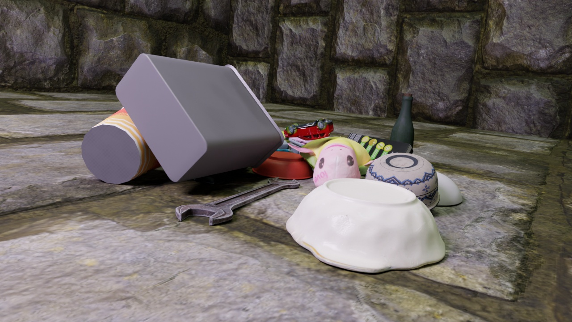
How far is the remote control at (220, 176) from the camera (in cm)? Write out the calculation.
Edge pixels: (194, 180), (247, 169)
True size across the view ≈ 9.7 cm
Size in pixels = √((247 − 194)² + (180 − 169)²) = 54 px
Focal length ≈ 410 px
Depth = focal length × true size / size in pixels = 410 × 9.7 / 54 = 73.6 cm
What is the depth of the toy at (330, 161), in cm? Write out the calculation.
Edge pixels: (289, 143), (371, 161)
True size across the view ≈ 15.6 cm
Size in pixels = √((371 − 289)² + (161 − 143)²) = 84 px
Depth = focal length × true size / size in pixels = 410 × 15.6 / 84 = 76.1 cm
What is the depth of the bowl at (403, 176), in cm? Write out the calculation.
Edge pixels: (368, 166), (439, 201)
True size across the view ≈ 12.0 cm
Size in pixels = √((439 − 368)² + (201 − 166)²) = 79 px
Depth = focal length × true size / size in pixels = 410 × 12.0 / 79 = 62.3 cm
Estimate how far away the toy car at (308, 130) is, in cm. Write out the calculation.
Edge pixels: (284, 135), (333, 126)
True size across the view ≈ 9.0 cm
Size in pixels = √((333 − 284)² + (135 − 126)²) = 50 px
Depth = focal length × true size / size in pixels = 410 × 9.0 / 50 = 73.8 cm
